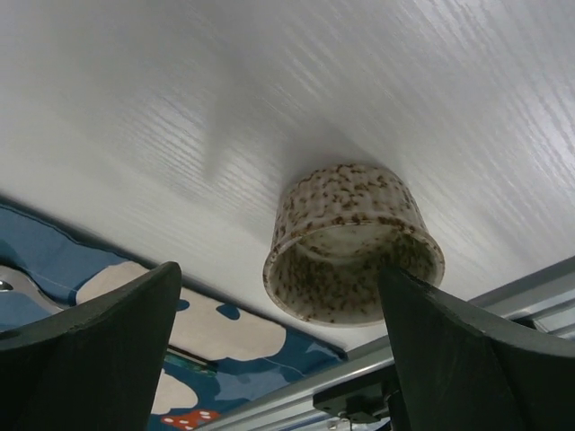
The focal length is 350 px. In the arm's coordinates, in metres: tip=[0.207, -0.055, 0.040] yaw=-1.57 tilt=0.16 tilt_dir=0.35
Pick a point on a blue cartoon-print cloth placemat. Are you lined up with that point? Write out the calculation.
Blue cartoon-print cloth placemat: at (60, 264)
Where the gripper would land: (278, 266)
Offset right in the image ≈ -0.127 m
Offset up in the image ≈ -0.040 m
Image right, in the arm's axes = (cos(yaw), sin(yaw)) = (cos(-1.57), sin(-1.57)) = (0.001, -1.000)
Image up, in the arm's axes = (-sin(yaw), cos(yaw)) = (1.000, 0.001)
Move = offset right × image right + offset up × image up = -0.127 × (0.001, -1.000) + (-0.040) × (1.000, 0.001) = (-0.040, 0.127) m
Goal = tip + move = (0.207, -0.055) + (-0.040, 0.127) = (0.167, 0.072) m
Length of the move = √((-0.040)² + 0.127²) = 0.133 m
Lined up (within 0.02 m)? 0.133 ≥ 0.02, so no
